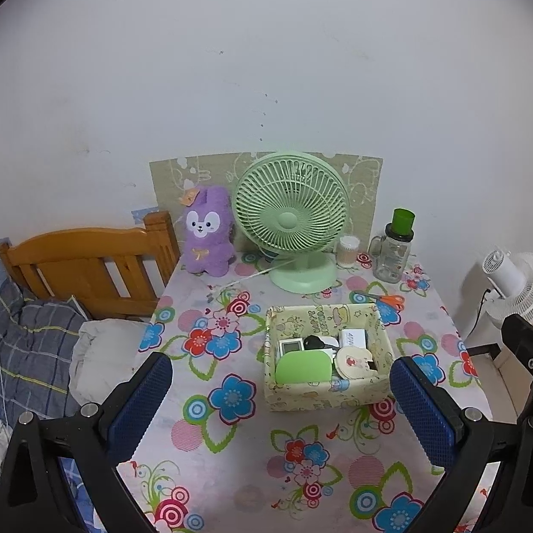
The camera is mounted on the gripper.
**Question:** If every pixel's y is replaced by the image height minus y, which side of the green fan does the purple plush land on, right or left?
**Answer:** Left

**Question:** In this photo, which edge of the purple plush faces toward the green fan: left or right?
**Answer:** Right

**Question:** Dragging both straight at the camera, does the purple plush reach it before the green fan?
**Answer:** No

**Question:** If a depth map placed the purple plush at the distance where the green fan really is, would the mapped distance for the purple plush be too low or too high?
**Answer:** Too low

